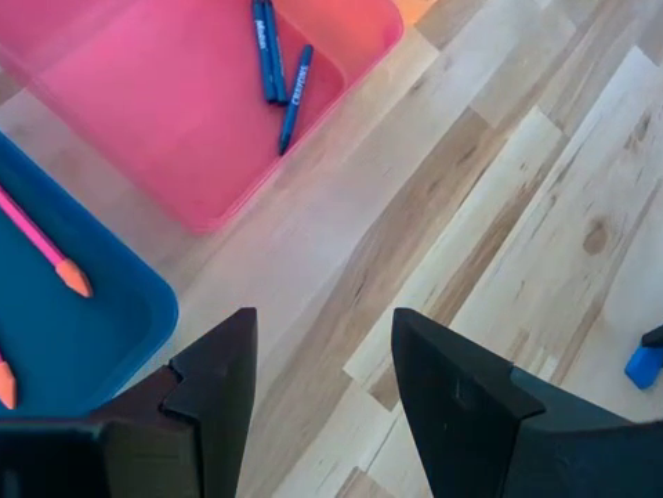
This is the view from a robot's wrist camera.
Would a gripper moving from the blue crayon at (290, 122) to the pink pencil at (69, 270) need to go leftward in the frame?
yes
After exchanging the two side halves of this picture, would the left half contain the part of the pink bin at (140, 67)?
no
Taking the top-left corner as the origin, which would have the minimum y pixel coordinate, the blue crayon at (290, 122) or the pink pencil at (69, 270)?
the blue crayon
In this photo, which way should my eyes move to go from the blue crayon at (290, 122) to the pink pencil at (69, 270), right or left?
left
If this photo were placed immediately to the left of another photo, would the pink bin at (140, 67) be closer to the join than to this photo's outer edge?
no
